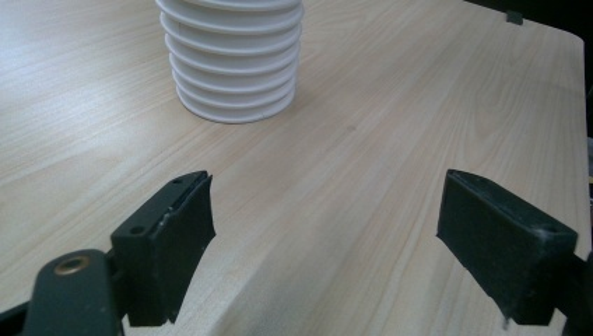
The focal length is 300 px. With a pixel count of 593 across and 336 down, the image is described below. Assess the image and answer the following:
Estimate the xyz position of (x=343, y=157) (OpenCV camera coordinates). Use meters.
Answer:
(0.030, -0.007, 0.194)

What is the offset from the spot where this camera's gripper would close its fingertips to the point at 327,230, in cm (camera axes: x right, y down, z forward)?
(0.6, 2.4, 4.3)

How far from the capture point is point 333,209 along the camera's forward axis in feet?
0.545

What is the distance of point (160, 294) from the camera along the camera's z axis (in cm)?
6.6

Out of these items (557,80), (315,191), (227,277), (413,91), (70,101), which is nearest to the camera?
(227,277)

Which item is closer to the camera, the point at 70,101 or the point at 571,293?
the point at 571,293

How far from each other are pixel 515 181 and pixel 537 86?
16.1 centimetres

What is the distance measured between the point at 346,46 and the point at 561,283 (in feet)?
0.910

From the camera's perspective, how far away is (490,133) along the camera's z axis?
23.2 centimetres

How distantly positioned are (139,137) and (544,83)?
37.2 cm

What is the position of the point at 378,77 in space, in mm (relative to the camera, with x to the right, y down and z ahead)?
(72, -80, 267)

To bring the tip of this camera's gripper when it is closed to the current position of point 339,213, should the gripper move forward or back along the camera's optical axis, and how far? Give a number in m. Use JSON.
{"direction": "forward", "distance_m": 0.051}

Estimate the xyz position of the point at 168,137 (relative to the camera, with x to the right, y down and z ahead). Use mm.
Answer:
(-80, -19, 188)

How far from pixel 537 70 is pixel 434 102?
0.167m

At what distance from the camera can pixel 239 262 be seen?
140 millimetres

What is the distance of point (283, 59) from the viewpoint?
18.8 cm

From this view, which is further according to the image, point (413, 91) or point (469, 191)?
point (413, 91)

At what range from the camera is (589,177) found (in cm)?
21.5

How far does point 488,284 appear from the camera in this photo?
7.6 cm

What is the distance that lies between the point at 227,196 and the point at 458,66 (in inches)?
10.63

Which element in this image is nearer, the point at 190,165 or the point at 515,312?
the point at 515,312

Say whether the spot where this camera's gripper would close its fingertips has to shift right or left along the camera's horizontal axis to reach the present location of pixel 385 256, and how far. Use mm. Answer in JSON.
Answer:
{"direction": "right", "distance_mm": 34}

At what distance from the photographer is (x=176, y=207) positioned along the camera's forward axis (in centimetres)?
7.5

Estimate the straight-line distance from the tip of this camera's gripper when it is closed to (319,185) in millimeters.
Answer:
63

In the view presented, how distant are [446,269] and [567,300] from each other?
9.1 centimetres

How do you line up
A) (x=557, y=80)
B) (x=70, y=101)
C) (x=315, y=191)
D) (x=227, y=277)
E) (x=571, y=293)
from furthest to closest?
(x=557, y=80), (x=70, y=101), (x=315, y=191), (x=227, y=277), (x=571, y=293)

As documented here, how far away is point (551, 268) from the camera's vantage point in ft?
0.207
